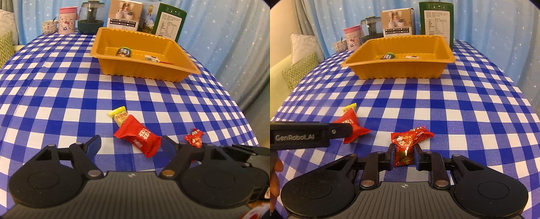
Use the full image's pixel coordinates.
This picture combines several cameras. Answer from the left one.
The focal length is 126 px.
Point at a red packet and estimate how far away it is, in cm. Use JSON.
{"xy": [138, 136], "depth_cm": 16.9}
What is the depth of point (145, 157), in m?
0.175
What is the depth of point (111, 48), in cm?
39.0
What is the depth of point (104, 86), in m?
0.263
